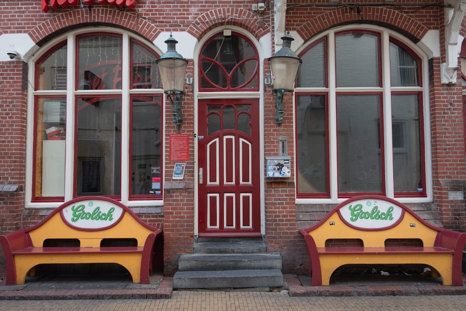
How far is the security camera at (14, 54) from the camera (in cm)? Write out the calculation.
Endpoints: (6, 54), (19, 54)
Actual size ≈ 21.9 cm
Size in the image = 19 - 6 = 13 px
Focal length ≈ 360 px
Distance = focal length · actual size / size in the image = 360 · 21.9 / 13 = 606.5 cm
